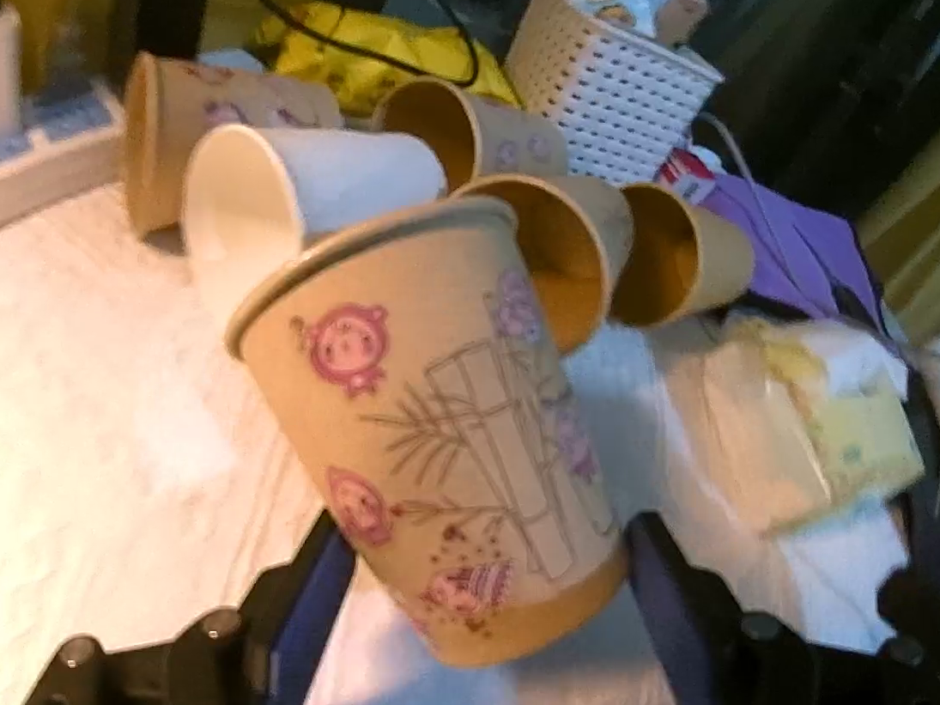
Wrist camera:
Query: To pick up the brown paper cup seen at (402, 355), how wide is it across? Say it as you would aloud.
Result: fifty-three millimetres
Query: Give me the direct distance from the brown paper cup seen at (402, 355) to the white cup seen at (263, 192). Say it as you would aloud.
Result: eighty-six millimetres
Query: Is the brown paper cup seen at (402, 355) nearer to the camera than the white cup seen at (263, 192), or the other way round?
Result: the brown paper cup
